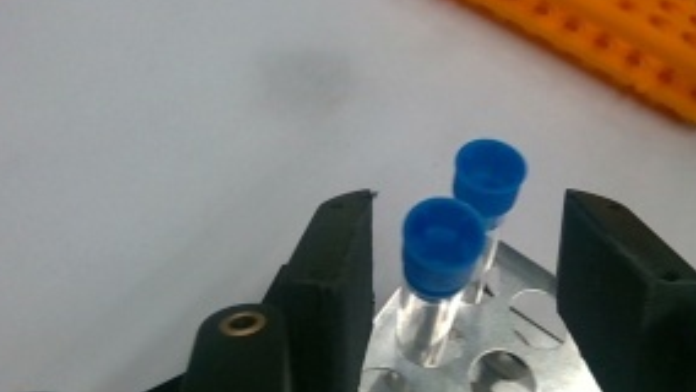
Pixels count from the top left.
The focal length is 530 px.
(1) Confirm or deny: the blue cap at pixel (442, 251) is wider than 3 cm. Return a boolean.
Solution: false
